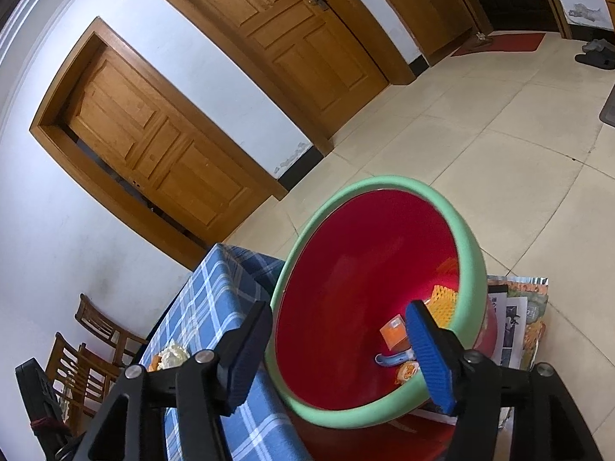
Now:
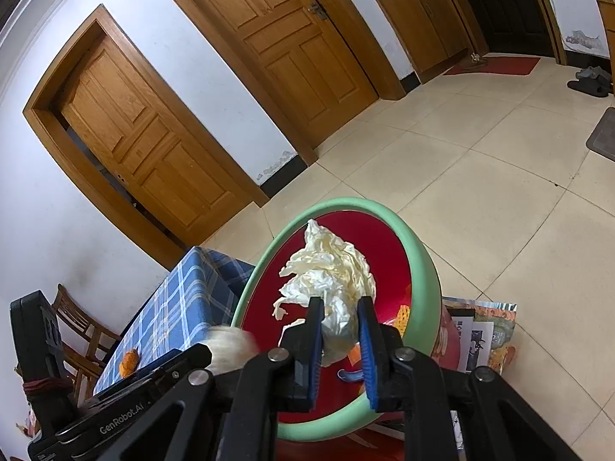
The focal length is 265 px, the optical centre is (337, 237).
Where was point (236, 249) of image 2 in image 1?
[258, 244]
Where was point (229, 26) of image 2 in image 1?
[231, 25]
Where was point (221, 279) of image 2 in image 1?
[245, 272]
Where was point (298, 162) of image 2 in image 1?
[314, 152]
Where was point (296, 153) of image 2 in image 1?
[311, 144]
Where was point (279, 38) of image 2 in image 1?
[283, 32]
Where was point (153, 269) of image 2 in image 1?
[175, 270]
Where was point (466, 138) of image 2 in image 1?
[481, 118]
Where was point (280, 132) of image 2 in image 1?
[293, 125]
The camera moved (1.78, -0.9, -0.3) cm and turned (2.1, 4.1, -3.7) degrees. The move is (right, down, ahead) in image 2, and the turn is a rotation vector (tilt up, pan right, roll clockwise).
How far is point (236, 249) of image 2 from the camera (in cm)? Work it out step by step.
Same point in image 1: (258, 244)
Lens distortion: small
Without the rotation = (258, 244) rotated by (-2.1, -4.1, 3.7) degrees = (236, 248)
Parallax in y = 248 - 249 = -1 px, too small to triangulate
Depth by eye ~ 163.5 cm
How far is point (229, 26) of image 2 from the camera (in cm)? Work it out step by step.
Same point in image 1: (231, 25)
Lens distortion: too large to triangulate
Depth by eye ~ 126.7 cm
